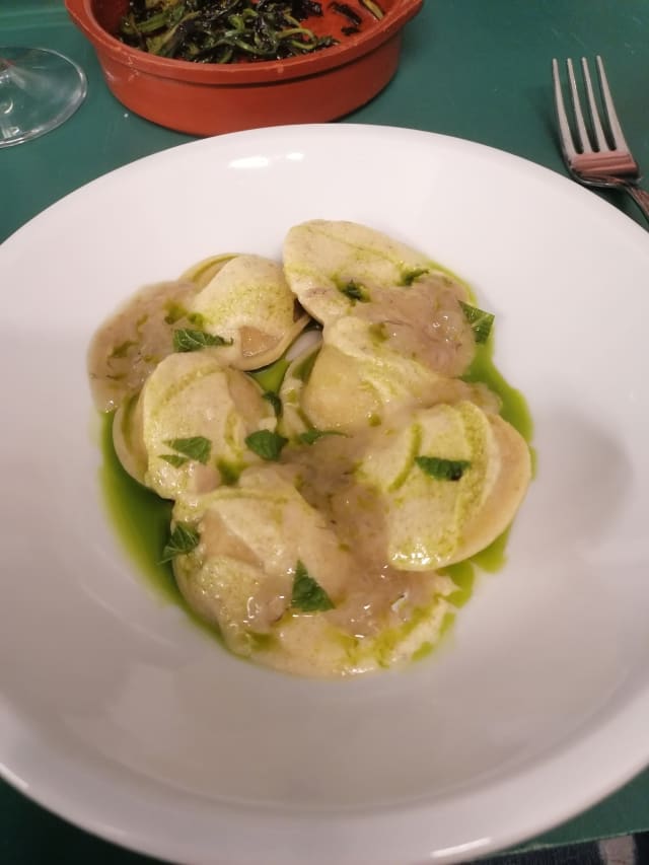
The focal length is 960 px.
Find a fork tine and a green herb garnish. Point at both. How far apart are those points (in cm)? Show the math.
Fork tine: pixel (562, 115), depth: about 40.3 cm
Green herb garnish: pixel (196, 340), depth: about 32.6 cm
Gap across the image: about 17.6 cm
Depth gap = 40.3 - 32.6 = 7.7 cm
Total distance = sqrt(gap across the image^2 + depth gap^2) = sqrt(17.6^2 + 7.7^2) = 19.2 cm
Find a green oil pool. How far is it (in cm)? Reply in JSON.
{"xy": [155, 513], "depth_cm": 30.8}
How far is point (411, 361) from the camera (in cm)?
31.9
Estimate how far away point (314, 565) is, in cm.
27.8
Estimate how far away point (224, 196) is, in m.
0.35
